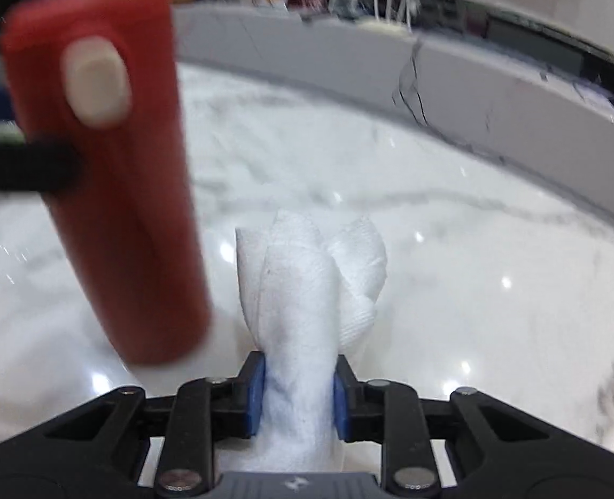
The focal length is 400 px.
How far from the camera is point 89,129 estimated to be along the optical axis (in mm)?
107

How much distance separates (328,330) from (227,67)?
6.488ft

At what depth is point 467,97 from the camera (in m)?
1.23

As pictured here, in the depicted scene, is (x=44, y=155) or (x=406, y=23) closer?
(x=44, y=155)

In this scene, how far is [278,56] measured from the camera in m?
1.61

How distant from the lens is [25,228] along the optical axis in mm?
294

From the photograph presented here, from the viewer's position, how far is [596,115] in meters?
0.96

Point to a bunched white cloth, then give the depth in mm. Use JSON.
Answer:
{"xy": [306, 293], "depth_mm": 139}

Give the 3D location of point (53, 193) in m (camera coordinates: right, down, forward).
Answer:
(-0.082, -0.019, 0.110)

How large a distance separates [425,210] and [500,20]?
4.506 feet

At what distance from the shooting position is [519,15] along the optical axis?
114.0 centimetres

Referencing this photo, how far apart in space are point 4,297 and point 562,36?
165.1 centimetres

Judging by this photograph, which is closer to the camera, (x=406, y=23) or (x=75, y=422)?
(x=75, y=422)

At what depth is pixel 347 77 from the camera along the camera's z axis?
4.833 feet

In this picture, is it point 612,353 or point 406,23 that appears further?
point 406,23

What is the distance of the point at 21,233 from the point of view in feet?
0.95

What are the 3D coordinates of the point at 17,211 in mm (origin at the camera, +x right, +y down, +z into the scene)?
(-279, -40, 313)

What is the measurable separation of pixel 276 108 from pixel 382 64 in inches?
42.03
